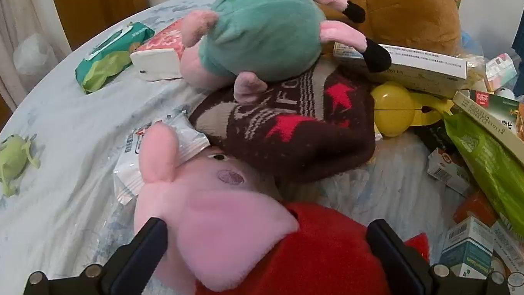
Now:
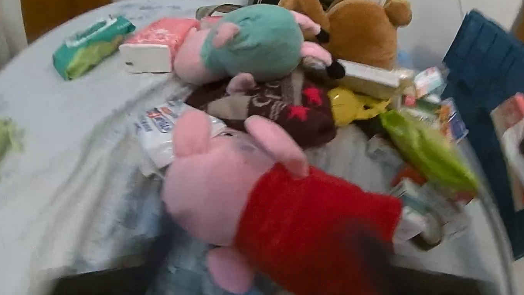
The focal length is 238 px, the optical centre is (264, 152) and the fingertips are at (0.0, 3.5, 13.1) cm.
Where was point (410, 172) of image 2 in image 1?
[479, 204]
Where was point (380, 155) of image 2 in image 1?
[441, 177]
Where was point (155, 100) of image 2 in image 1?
[164, 111]
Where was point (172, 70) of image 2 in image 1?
[182, 75]
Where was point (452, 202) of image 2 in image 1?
out of view
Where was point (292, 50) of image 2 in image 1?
[302, 34]
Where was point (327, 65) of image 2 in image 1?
[361, 51]
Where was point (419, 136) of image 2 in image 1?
[490, 155]
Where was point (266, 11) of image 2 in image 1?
out of view
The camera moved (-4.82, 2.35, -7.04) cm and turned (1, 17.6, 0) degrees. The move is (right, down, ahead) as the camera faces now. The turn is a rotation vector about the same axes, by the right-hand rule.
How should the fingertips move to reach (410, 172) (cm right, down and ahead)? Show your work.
Same point in image 1: (479, 204)
Lens distortion: too large to triangulate
Depth by eye ~ 25.5 cm
Right of the camera ~ 18.2 cm
Down from the camera ~ 2.5 cm
From the fingertips = (right, down, depth) - fingertips = (18.2, 2.5, 25.5) - (0.0, 3.5, 13.1) = (18.2, -1.0, 12.4) cm
Would closing now pinch that exact spot? no
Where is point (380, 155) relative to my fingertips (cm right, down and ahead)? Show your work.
Same point in image 1: (441, 177)
Lens distortion: too large to triangulate
Depth by eye ~ 30.3 cm
Right of the camera ~ 16.1 cm
Down from the camera ~ 0.4 cm
From the fingertips = (right, down, depth) - fingertips = (16.1, 0.4, 30.3) - (0.0, 3.5, 13.1) = (16.1, -3.1, 17.2) cm
Would closing now pinch that exact spot? no
